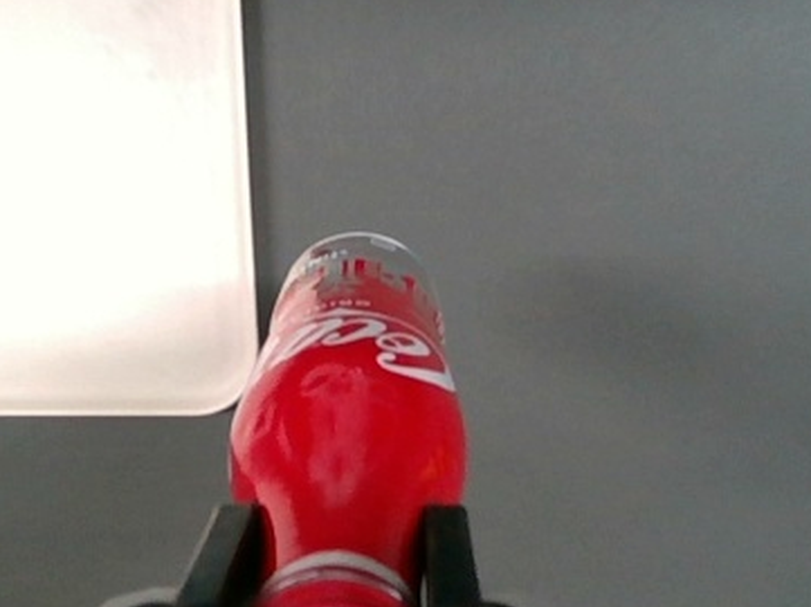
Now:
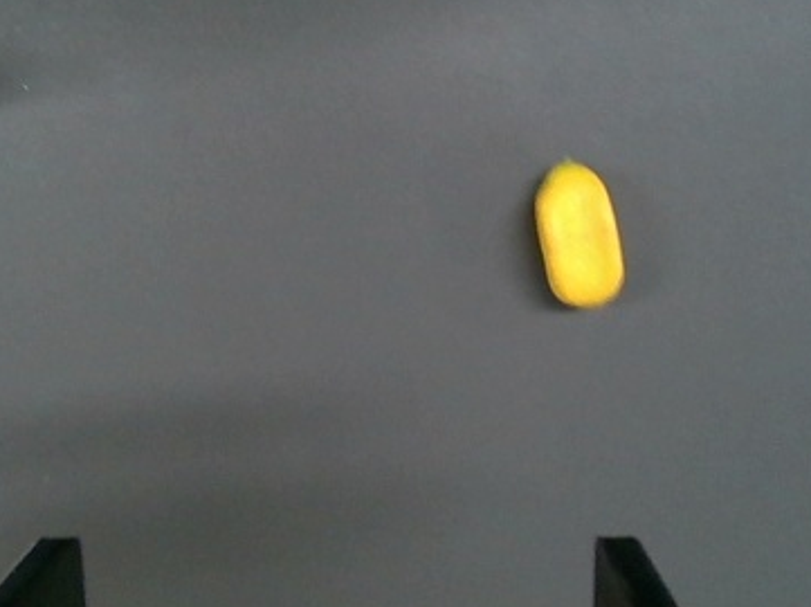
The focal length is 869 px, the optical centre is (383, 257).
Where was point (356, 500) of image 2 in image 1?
[778, 580]
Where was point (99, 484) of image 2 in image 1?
hidden
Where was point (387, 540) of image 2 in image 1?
out of view
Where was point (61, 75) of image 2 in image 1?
[473, 27]
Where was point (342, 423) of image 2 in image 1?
[775, 486]
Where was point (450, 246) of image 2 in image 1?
out of view
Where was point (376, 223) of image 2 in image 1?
out of view
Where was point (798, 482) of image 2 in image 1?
out of view
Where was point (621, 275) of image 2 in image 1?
out of view
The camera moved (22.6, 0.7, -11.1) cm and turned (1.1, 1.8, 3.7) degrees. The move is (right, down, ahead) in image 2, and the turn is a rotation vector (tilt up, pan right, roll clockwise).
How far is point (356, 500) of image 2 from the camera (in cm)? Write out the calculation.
Match in image 1: (778, 580)
Lens distortion: small
With the camera's turn undone = (778, 580) rotated by (-1.1, -1.8, -3.7) degrees = (768, 569)
Disparity in x = 768 − 356 = 412 px
Pixels from centre = 768 − 383 = 385 px
Depth = (focal length × move right − pixels from centre × move ahead) ÷ disparity = (869 × 22.6 − 385 × (-11.1)) ÷ 412 = (19639.4 − (-4273.5)) ÷ 412 = 23912.9 ÷ 412 = 58.0 cm
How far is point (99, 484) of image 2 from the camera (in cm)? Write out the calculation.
Match in image 1: hidden, so can't triangulate
Depth by eye ≈ 57.4 cm
